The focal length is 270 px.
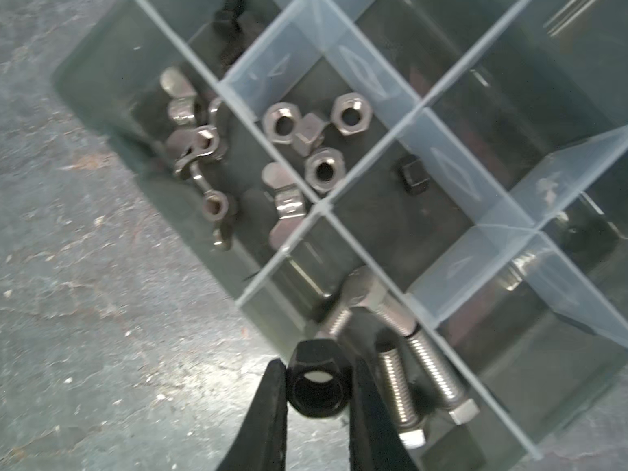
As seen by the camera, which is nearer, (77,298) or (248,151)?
(248,151)

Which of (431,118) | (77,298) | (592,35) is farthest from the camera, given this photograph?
(77,298)

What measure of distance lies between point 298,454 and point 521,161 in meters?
0.23

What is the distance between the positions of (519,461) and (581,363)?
0.187 feet

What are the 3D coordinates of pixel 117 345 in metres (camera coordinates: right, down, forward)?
(-0.142, 0.074, 0.203)

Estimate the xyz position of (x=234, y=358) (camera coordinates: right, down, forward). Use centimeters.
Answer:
(-5.6, 8.0, 19.6)

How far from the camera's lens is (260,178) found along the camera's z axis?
7.28 inches

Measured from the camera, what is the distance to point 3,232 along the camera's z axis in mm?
208

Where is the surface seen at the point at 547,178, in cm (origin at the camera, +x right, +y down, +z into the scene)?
(12.7, -2.9, 14.4)

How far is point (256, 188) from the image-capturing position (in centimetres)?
18.6

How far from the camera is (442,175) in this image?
0.16m

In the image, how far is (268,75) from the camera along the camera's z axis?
0.15 m

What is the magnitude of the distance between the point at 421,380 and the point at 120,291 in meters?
0.21

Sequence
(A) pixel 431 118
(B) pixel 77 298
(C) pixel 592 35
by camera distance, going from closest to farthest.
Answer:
1. (A) pixel 431 118
2. (C) pixel 592 35
3. (B) pixel 77 298

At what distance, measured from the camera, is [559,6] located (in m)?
0.16

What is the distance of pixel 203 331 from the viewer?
0.20 meters

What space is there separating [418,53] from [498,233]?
0.12 meters

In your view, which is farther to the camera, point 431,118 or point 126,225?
point 126,225

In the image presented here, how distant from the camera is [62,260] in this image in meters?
0.20

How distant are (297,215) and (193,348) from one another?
118 mm

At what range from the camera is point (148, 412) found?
0.20 metres

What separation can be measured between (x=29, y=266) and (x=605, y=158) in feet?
1.16

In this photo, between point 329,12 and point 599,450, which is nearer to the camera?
point 329,12
